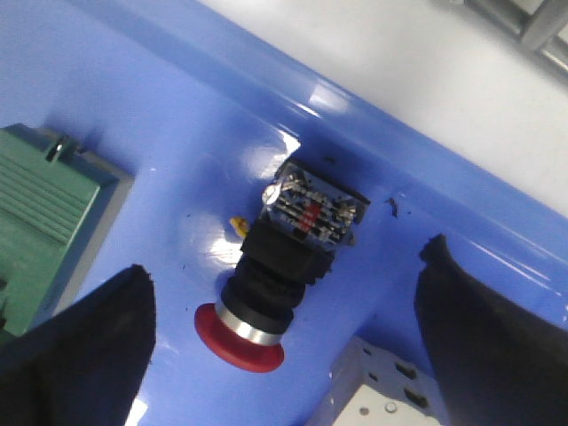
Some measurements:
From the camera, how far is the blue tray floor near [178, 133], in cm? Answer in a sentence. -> It's about 18.5 centimetres away.
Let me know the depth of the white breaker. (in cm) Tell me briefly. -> 15.5 centimetres or so.
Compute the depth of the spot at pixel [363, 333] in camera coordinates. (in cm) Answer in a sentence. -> It's 18.9 centimetres away.
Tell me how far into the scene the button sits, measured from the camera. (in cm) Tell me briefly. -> About 16.0 centimetres.
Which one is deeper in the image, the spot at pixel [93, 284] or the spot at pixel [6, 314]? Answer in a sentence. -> The spot at pixel [93, 284] lies farther out.
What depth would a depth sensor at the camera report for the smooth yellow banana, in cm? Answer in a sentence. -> I can't see the smooth yellow banana here.
